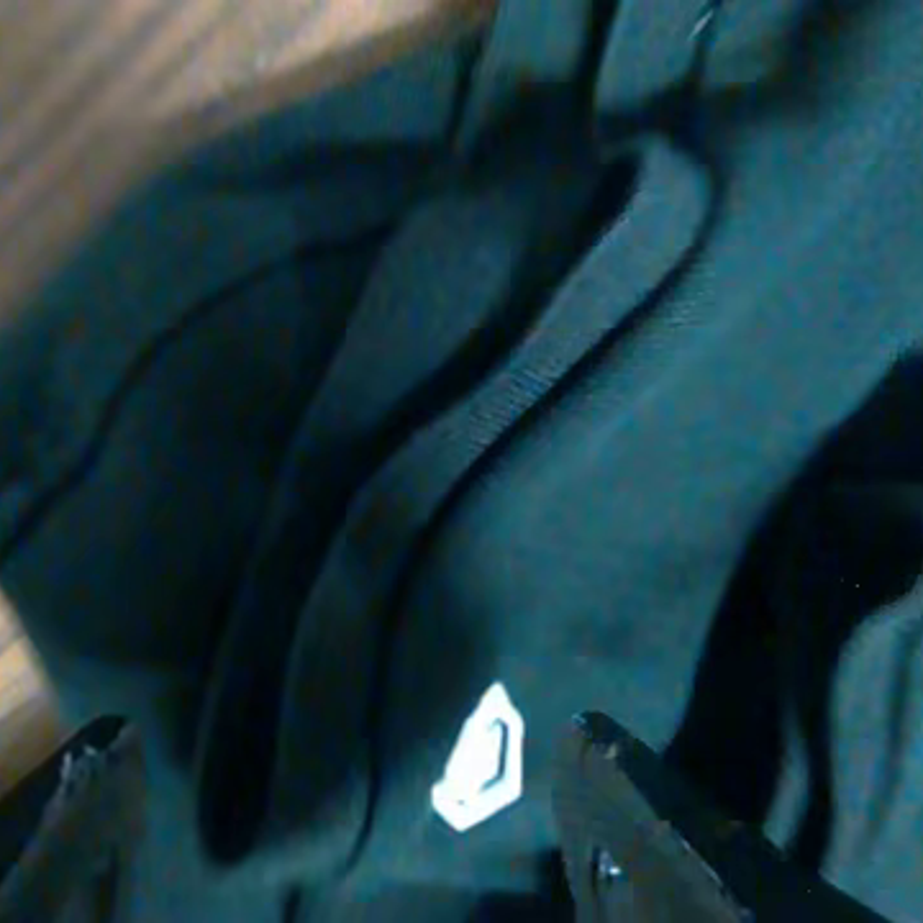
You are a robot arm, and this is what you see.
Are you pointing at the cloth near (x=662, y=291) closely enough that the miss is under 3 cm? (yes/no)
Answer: No
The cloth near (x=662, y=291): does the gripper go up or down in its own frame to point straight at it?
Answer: up
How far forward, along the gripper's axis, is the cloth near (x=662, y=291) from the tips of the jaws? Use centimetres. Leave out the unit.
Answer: 4.5
